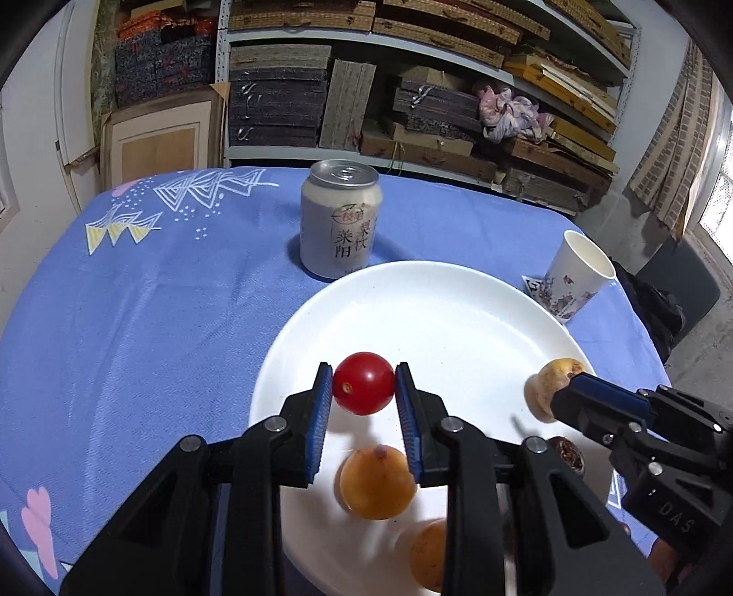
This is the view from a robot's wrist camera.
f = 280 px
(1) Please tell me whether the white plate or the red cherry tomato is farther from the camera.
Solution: The white plate.
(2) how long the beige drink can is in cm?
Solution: 10.0 cm.
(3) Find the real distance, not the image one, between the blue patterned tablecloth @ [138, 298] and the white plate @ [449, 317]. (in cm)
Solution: 27.1 cm.
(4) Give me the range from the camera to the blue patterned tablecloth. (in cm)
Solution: 19.2 cm.
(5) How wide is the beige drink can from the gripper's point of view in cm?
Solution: 5.9 cm.
